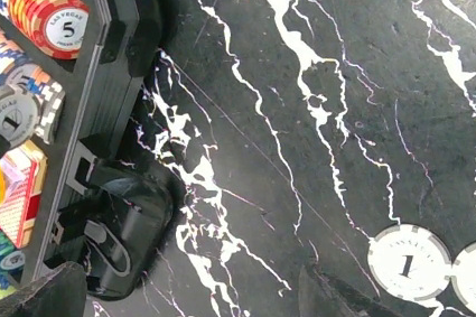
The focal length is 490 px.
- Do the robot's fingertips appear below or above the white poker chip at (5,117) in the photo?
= Below
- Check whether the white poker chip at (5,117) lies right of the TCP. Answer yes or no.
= No
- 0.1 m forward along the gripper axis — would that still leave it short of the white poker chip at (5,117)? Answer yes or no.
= Yes
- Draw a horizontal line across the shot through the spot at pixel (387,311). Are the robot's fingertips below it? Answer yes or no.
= No
